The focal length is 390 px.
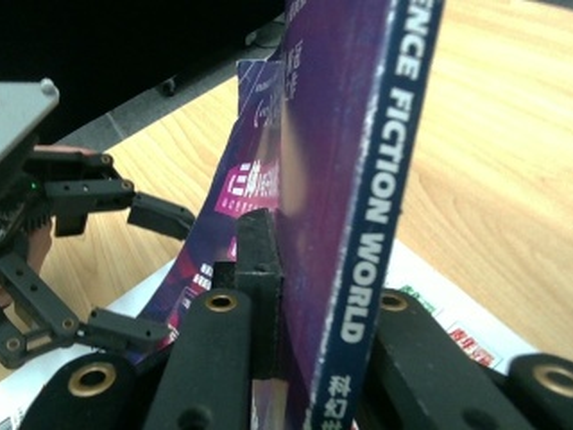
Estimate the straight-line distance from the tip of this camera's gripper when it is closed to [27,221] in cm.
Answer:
15.5

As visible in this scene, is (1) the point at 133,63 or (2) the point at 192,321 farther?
(1) the point at 133,63

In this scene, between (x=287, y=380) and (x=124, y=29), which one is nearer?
(x=287, y=380)

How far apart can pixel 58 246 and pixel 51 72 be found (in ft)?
3.385

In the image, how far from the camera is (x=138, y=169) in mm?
351

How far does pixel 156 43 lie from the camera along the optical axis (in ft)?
4.111

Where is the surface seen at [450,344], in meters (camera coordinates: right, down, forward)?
(0.026, 0.021, 0.065)

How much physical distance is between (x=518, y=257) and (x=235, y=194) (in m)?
0.170

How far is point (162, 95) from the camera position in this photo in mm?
1561

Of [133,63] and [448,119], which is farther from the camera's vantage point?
[133,63]

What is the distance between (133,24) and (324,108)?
133.4 cm

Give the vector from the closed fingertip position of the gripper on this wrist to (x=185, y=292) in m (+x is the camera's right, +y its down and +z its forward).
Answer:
(-0.054, 0.037, 0.099)

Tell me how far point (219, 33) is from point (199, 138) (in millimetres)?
1186

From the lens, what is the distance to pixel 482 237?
25.2cm

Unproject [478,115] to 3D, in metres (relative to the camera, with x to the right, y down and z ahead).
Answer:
(0.148, -0.077, 0.316)

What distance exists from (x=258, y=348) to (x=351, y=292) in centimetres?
3.7

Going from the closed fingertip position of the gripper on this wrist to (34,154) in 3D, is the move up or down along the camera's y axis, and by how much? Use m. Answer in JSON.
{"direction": "up", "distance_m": 0.040}

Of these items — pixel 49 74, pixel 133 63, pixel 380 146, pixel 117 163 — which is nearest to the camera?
pixel 380 146

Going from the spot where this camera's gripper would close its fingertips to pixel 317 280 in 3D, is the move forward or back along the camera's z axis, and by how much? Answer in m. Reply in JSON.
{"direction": "back", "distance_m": 0.053}

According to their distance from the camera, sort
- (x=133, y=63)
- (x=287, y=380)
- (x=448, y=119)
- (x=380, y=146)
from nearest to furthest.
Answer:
(x=380, y=146) → (x=287, y=380) → (x=448, y=119) → (x=133, y=63)

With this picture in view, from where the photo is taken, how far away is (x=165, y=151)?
0.360 metres

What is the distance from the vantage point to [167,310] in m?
0.216

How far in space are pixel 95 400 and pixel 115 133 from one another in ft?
5.206

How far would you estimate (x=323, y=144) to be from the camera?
0.204ft

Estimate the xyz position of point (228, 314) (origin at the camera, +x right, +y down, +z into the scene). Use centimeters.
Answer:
(-1.1, 1.8, 6.9)

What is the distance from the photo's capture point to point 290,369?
7.0 centimetres

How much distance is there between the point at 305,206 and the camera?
0.230ft
